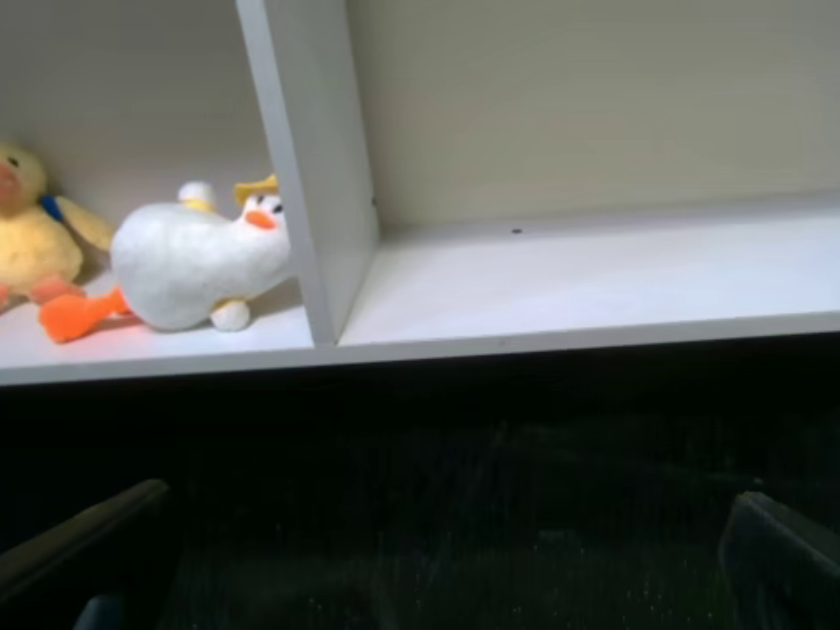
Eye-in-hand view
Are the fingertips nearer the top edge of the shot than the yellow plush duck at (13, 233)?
No.

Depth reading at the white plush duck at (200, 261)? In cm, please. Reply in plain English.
The distance between the lens and the white plush duck at (200, 261) is 32.9 centimeters.

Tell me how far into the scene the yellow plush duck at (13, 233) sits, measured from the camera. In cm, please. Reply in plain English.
The yellow plush duck at (13, 233) has a depth from the camera of 40.1 centimeters.

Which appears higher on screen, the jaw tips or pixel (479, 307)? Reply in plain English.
Pixel (479, 307) is higher in the photo.

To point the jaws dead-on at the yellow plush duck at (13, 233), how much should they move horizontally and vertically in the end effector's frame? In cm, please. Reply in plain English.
To center the yellow plush duck at (13, 233) on the tool axis, the gripper moves 31.6 centimeters to the left and 6.2 centimeters down.

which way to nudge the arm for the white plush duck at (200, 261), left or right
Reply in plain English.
Relative to the gripper, the white plush duck at (200, 261) is on the left.

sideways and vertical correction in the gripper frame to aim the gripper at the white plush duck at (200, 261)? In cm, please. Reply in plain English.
To center the white plush duck at (200, 261) on the tool axis, the gripper moves 14.9 centimeters to the left and 5.2 centimeters down.

